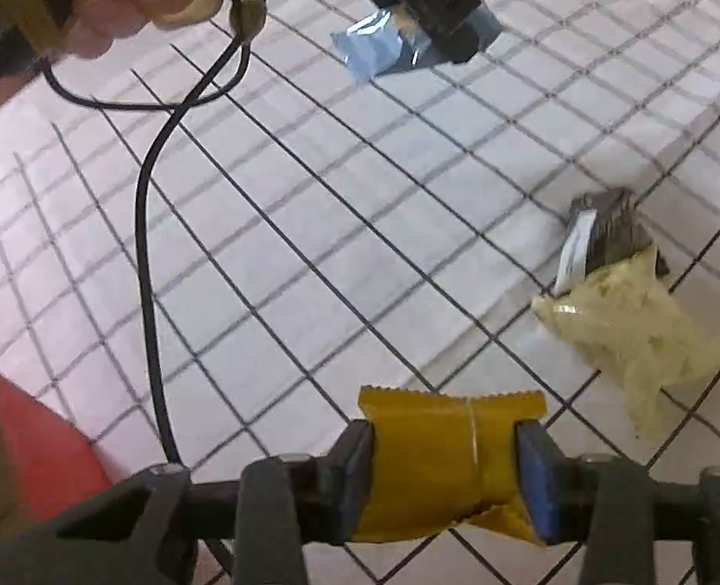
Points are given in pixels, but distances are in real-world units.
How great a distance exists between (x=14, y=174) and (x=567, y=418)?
41.3 cm

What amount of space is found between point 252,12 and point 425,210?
149 millimetres

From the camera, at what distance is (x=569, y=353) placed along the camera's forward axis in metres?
0.262

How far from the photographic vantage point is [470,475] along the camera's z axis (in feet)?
0.429

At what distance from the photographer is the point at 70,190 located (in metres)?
0.365

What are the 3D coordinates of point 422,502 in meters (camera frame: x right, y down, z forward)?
(0.014, 0.049, 0.131)

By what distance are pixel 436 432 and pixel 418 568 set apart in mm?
121

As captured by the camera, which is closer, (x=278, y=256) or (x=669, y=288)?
(x=669, y=288)

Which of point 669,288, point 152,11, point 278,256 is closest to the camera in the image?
point 152,11

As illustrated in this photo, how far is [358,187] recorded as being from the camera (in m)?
0.329

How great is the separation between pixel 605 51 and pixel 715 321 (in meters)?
0.222

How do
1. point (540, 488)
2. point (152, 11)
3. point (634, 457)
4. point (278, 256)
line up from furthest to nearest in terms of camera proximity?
1. point (278, 256)
2. point (634, 457)
3. point (152, 11)
4. point (540, 488)

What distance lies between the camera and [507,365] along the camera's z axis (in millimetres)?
264

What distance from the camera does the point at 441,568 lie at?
22.2cm

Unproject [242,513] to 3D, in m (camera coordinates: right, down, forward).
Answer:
(-0.018, 0.031, 0.079)

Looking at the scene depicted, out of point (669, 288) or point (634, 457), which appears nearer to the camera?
point (634, 457)

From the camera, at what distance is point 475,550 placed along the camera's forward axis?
224mm

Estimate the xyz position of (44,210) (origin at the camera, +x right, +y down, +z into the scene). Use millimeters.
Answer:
(-220, -56, 361)

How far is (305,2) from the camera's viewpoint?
0.440m

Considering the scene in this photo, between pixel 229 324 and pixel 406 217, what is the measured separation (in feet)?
0.361

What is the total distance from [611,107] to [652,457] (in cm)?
22.7

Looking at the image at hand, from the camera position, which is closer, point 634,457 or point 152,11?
point 152,11

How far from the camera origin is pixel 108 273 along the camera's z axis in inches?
12.75
